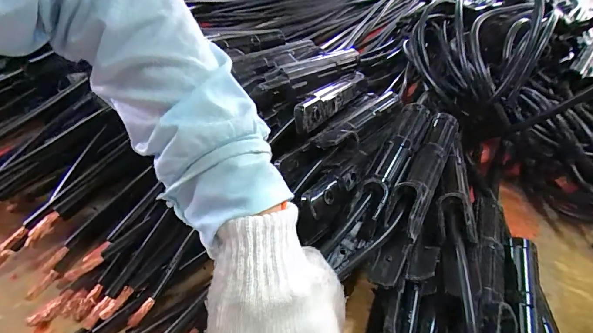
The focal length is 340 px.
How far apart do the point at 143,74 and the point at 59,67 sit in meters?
0.276

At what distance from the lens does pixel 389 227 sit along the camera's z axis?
10.95 inches

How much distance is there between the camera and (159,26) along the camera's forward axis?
19.2 centimetres

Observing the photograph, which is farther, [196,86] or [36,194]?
[36,194]

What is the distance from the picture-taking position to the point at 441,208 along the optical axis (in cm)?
29.4

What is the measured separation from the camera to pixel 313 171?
29.3 cm

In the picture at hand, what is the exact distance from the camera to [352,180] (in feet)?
0.978

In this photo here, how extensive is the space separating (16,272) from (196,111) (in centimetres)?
25.6

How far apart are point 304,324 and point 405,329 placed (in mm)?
120

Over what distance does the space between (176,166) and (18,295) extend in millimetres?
221

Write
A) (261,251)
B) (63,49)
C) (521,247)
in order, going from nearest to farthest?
(261,251) < (63,49) < (521,247)

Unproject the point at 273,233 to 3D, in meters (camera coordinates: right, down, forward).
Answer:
(-0.012, 0.035, 0.177)

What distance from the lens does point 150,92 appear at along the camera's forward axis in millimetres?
197

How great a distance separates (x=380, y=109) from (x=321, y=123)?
3.83 inches

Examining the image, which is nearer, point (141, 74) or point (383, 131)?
point (141, 74)

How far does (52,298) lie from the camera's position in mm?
288

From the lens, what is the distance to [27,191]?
343 mm

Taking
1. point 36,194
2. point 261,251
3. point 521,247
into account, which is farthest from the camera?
point 36,194

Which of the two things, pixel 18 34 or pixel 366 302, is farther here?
pixel 366 302

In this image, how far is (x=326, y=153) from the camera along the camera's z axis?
0.968ft

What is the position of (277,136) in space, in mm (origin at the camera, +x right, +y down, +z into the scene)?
(-16, -26, 302)

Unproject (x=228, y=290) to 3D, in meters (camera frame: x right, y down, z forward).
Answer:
(-0.034, 0.061, 0.169)

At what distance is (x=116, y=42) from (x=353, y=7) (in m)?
0.712
